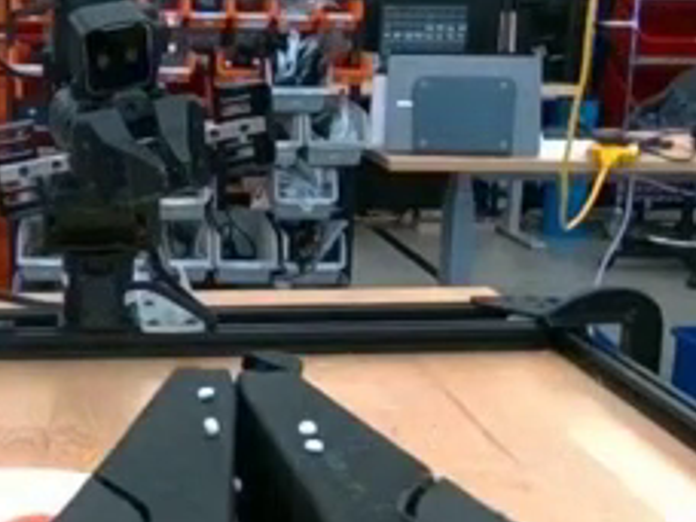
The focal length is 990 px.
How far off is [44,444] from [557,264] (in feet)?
10.929

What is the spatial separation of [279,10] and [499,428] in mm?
1698

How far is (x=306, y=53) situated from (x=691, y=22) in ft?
7.816

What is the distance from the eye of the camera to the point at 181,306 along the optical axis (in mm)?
791

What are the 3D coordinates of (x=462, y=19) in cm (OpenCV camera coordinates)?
(43.1, -96.7, 409.8)

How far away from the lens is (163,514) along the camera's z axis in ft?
0.224

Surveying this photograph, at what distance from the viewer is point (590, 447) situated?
65.5 cm

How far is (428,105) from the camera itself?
237.7 centimetres

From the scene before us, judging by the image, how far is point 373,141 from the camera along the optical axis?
7.845 feet

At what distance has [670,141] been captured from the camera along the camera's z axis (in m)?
2.610

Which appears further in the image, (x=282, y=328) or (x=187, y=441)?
(x=282, y=328)

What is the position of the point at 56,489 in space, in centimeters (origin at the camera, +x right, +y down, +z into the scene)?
(-15.4, 12.2, 50.8)

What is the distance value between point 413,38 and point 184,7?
1.990 m

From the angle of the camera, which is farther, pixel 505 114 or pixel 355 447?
pixel 505 114

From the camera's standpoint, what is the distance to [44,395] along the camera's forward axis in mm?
666

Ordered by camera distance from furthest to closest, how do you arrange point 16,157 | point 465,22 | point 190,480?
point 465,22 → point 16,157 → point 190,480

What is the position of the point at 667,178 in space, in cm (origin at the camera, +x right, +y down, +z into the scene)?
(69.8, -19.1, 243.5)

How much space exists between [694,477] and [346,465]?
586 mm

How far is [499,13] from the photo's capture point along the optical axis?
13.844 feet

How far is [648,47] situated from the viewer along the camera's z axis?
4.113m

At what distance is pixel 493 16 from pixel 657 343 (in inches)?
140.04

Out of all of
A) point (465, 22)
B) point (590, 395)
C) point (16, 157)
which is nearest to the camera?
point (16, 157)
